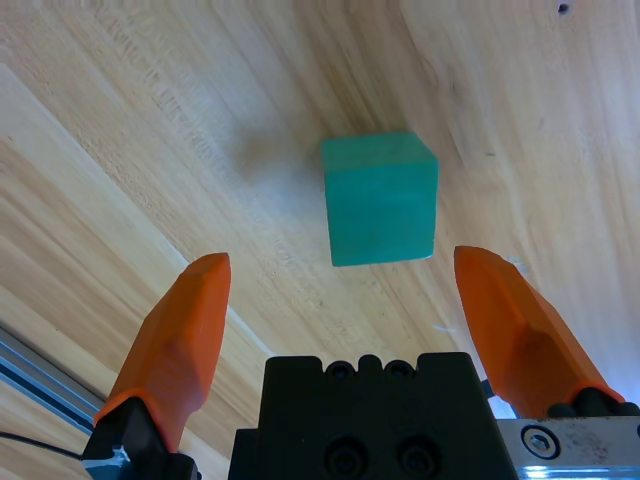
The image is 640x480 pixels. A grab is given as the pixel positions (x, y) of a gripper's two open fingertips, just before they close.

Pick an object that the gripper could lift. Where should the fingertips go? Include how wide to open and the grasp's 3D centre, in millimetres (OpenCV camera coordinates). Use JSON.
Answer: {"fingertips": [[297, 193], [442, 179]], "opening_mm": 63, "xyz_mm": [22, -24, 170]}

